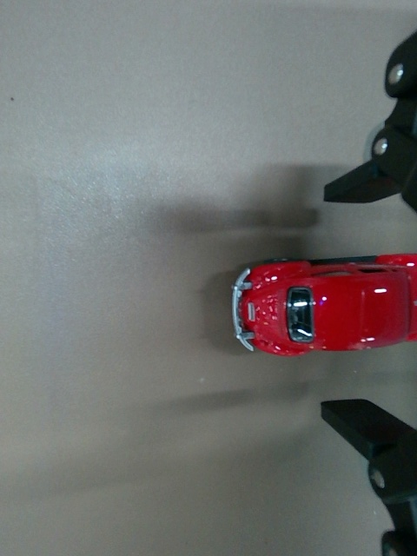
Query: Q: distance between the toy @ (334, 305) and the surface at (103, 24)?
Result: 163 mm
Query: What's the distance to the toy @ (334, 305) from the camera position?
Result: 136 mm
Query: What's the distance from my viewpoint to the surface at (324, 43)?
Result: 172 mm
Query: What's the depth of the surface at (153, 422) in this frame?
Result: 169 mm
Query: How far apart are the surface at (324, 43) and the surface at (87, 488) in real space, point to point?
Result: 256 mm
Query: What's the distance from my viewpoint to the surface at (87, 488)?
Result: 165 mm
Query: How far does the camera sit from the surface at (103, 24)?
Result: 153 mm
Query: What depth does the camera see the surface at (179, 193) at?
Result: 164 mm
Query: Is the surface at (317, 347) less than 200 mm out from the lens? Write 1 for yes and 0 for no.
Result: 1
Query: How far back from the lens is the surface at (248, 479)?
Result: 180 mm
